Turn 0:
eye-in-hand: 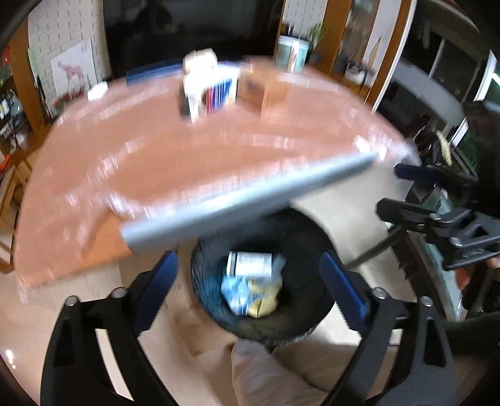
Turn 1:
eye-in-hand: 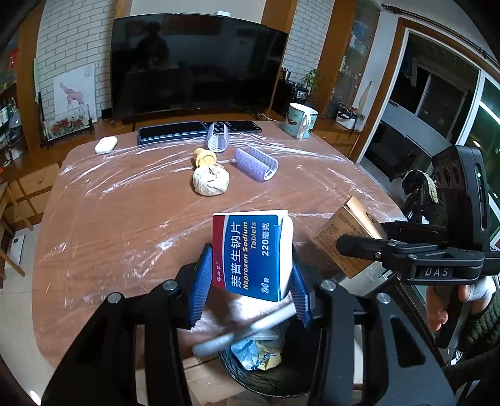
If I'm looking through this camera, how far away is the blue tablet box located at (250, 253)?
9.3 cm
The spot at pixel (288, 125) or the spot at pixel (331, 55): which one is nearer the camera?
The spot at pixel (288, 125)
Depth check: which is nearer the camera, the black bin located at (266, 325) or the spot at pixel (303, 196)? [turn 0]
The spot at pixel (303, 196)
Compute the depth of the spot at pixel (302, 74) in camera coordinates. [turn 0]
40.7 cm
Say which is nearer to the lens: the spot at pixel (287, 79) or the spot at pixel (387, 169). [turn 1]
The spot at pixel (287, 79)
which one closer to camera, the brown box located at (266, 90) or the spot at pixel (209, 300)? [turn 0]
The brown box located at (266, 90)
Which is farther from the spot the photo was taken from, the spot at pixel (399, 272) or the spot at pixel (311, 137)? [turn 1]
The spot at pixel (311, 137)
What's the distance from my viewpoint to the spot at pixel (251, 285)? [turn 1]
9.0 cm
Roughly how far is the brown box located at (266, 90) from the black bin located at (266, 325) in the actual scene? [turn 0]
38.4 cm
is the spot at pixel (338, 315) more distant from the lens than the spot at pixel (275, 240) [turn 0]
Yes
